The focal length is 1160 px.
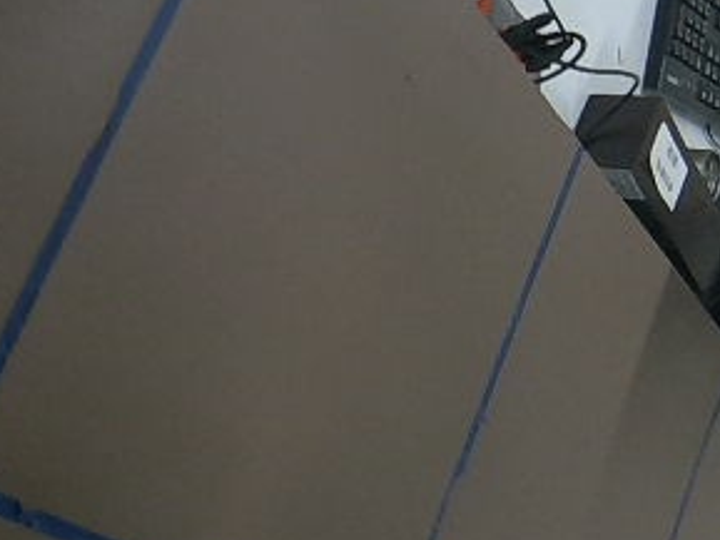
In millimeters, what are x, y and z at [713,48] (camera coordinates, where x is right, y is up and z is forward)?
(369, 234, 1262)

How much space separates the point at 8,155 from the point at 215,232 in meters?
0.135

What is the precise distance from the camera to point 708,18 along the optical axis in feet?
4.074

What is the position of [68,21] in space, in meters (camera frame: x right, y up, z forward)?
(-0.128, 0.110, 0.498)

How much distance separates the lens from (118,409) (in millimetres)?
553

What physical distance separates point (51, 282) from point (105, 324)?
0.134 ft

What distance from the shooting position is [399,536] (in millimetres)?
762

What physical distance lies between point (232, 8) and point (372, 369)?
0.247 metres

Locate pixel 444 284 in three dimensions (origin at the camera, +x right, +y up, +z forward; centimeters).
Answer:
(5.4, -0.9, 76.5)

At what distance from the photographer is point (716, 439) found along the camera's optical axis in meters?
1.186

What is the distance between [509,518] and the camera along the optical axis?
0.876 metres

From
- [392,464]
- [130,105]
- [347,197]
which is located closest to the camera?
[130,105]

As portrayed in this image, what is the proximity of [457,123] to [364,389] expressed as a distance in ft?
0.595

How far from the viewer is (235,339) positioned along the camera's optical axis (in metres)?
0.613

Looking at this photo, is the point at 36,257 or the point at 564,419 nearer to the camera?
the point at 36,257

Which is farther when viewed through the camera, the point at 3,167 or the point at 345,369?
the point at 345,369

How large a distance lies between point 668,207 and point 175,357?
660 millimetres

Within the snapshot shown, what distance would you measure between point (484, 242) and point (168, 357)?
0.292m

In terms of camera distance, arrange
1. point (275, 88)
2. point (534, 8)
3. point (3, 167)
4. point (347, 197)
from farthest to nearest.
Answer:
point (534, 8) > point (347, 197) > point (275, 88) > point (3, 167)

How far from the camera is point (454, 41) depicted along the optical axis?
73.9 centimetres

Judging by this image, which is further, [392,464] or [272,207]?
[392,464]

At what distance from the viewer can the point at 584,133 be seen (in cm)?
107.0

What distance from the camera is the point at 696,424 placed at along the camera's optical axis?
114.0cm
